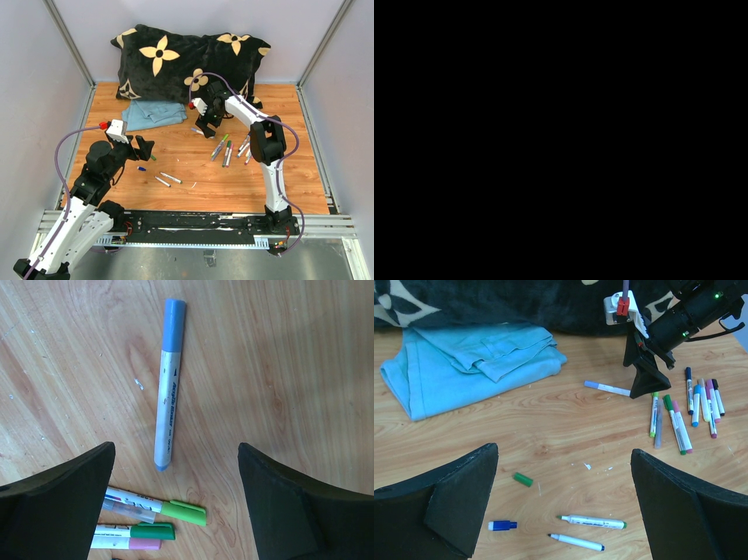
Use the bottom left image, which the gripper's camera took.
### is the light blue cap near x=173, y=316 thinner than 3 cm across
Yes

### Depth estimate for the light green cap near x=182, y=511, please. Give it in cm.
Approx. 19.8 cm

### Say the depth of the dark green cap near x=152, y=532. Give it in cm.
Approx. 20.9 cm

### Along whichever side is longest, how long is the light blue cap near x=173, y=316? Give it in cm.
Approx. 3.0 cm

